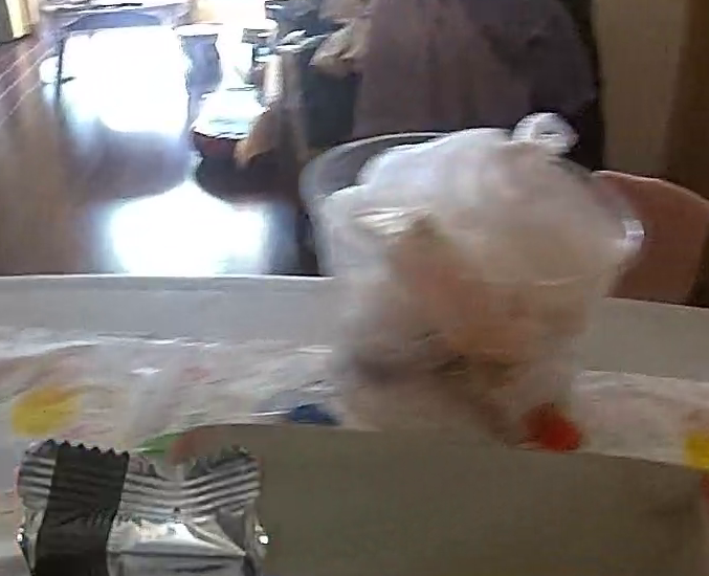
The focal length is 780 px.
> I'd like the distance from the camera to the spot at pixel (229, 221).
approx. 251 cm
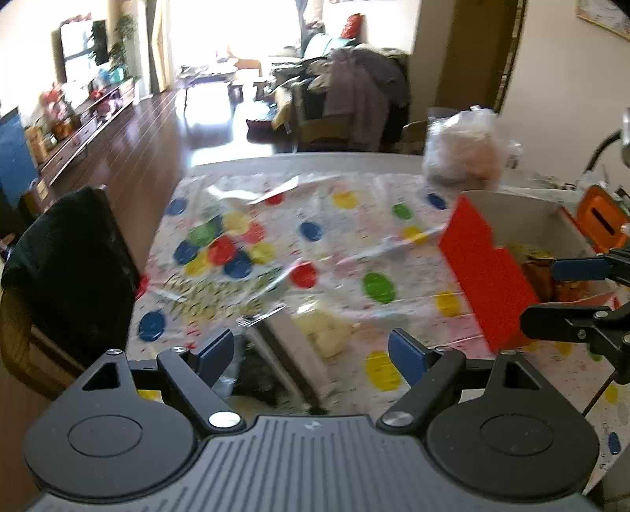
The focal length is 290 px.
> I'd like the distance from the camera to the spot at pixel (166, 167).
approx. 209 cm
